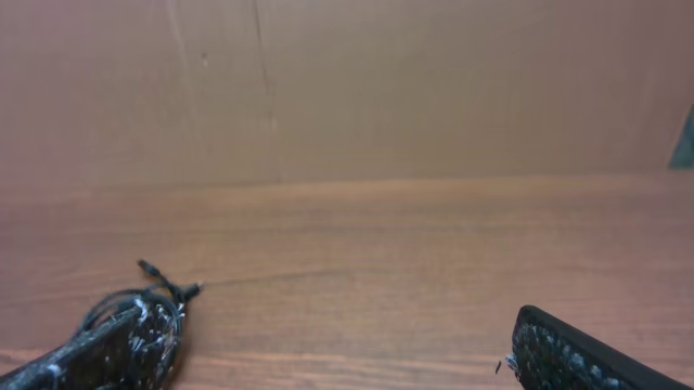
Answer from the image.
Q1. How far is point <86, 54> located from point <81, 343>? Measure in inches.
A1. I get 27.4 inches.

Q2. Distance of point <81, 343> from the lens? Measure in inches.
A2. Close to 2.6 inches.

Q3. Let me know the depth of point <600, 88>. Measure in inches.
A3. About 21.4 inches from the camera.

